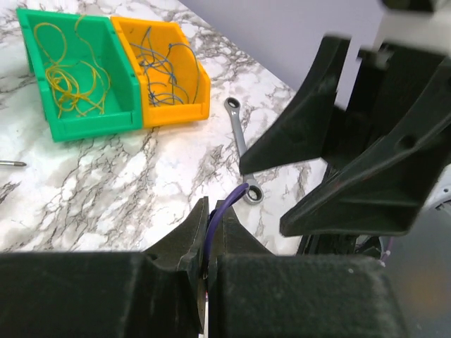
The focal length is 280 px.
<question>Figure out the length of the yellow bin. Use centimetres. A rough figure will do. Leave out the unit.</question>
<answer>18</answer>
